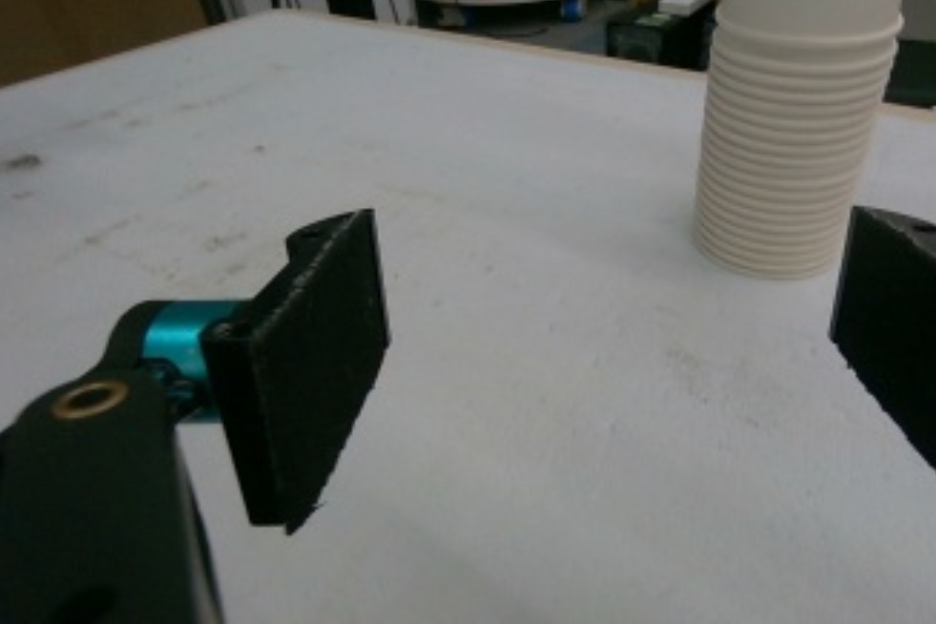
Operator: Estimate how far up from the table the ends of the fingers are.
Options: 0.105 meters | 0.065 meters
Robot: 0.105 meters
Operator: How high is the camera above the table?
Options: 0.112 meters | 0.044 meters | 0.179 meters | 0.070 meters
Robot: 0.179 meters
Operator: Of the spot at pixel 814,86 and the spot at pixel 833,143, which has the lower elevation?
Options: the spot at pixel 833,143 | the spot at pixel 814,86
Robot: the spot at pixel 833,143
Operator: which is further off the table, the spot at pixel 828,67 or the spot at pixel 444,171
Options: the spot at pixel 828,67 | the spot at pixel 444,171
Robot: the spot at pixel 828,67
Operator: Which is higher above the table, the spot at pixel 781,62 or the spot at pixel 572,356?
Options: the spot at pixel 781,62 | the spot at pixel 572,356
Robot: the spot at pixel 781,62
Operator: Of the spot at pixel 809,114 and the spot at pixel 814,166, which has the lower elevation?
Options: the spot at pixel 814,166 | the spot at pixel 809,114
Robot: the spot at pixel 814,166
